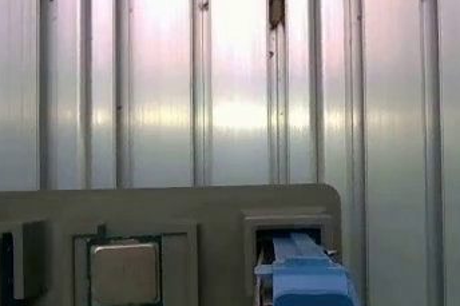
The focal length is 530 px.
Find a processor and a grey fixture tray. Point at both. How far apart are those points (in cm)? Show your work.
Processor: pixel (126, 273), depth ≈ 25.6 cm
Grey fixture tray: pixel (6, 215), depth ≈ 26.4 cm
Difference in the image plane ≈ 6.8 cm
Depth difference = 26.4 - 25.6 = 0.8 cm
Distance = √(difference in the image plane² + depth difference²) = √(6.8² + 0.8²) = 6.8 cm
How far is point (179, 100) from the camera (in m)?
0.28
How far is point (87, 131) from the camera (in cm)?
27.6
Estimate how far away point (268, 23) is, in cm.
27.8
